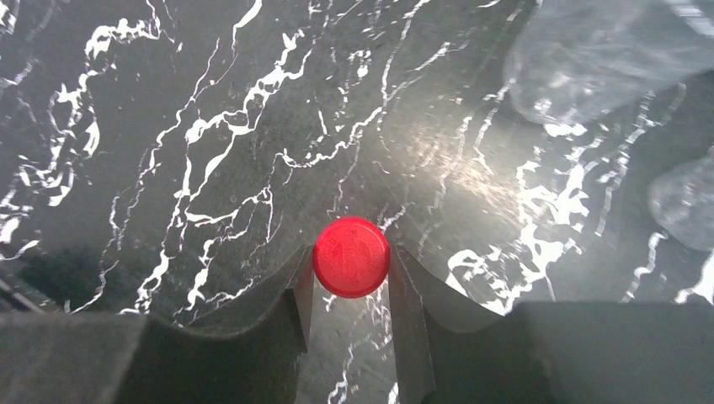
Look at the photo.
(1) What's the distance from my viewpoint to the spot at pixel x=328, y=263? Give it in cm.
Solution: 13.9
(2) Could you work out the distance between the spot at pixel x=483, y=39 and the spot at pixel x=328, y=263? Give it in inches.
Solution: 7.6
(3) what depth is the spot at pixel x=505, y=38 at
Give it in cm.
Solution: 24.0
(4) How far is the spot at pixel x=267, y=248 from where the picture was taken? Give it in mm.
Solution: 269
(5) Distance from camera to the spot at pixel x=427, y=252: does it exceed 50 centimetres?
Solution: No
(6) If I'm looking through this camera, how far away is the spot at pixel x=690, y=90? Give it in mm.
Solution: 227
